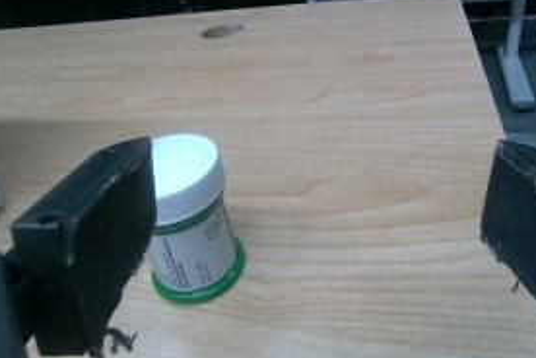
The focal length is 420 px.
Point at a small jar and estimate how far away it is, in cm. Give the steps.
Position in the image: (197, 250)
Edges: (197, 137), (197, 302)
Size in the image = 302 - 137 = 165 px
Real size ≈ 6.4 cm
Distance = focal length × real size / size in the image = 420 × 6.4 / 165 = 16.3 cm
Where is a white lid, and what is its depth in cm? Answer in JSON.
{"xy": [191, 178], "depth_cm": 14.3}
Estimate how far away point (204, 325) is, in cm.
15.7
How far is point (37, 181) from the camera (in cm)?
25.9
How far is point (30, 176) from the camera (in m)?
0.266
